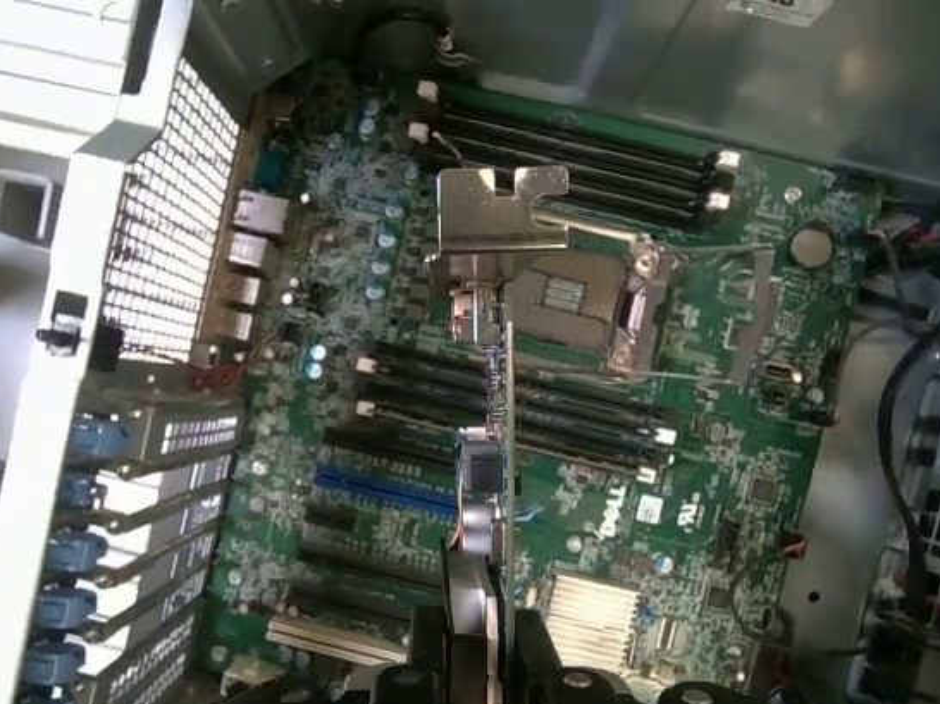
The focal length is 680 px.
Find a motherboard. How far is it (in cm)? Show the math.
Position in the image: (329, 555)
Edge pixels: (246, 366), (813, 459)
Apparent size = √((813 - 246)² + (459 - 366)²) = 575 px
Physical size ≈ 28.8 cm
Distance from the camera = focal length · physical size / apparent size = 680 · 28.8 / 575 = 34.1 cm
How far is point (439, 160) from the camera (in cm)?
33.7
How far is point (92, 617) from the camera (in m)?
0.24
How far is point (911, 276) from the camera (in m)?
0.33
